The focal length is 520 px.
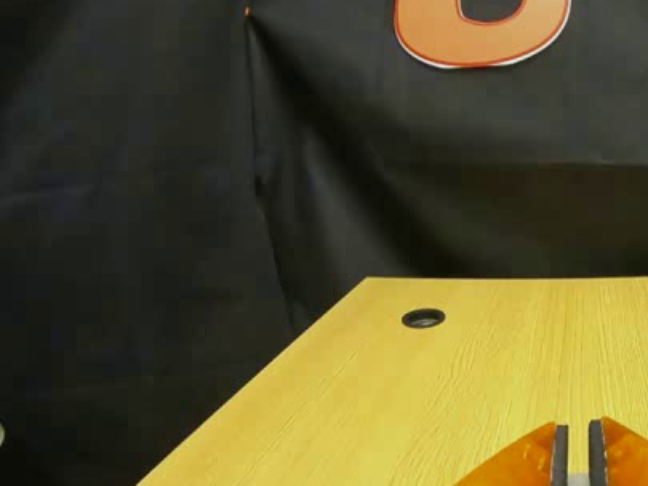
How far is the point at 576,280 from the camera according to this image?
61.6 centimetres

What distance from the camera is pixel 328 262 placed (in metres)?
0.857

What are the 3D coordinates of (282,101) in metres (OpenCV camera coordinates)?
(-0.083, -0.252, 0.822)

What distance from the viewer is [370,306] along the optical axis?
663mm

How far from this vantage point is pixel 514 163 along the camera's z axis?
631mm

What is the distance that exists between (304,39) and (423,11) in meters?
0.202

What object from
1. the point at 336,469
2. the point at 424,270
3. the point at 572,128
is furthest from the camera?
the point at 424,270

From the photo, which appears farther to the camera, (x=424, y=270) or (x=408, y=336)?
(x=424, y=270)

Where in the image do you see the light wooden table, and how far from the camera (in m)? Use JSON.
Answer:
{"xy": [333, 434], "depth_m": 0.399}

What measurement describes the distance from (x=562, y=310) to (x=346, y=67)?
1.663 ft

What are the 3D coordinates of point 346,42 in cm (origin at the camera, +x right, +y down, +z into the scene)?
(1.0, -34.0, 74.1)

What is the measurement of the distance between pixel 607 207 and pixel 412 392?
379 mm

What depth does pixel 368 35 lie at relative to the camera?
0.722m

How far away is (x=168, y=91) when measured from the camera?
0.734 m

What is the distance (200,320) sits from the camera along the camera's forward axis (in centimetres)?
79.6

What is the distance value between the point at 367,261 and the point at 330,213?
0.343 feet

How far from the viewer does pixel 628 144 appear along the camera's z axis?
0.541 metres

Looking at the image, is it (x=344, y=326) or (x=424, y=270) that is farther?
(x=424, y=270)
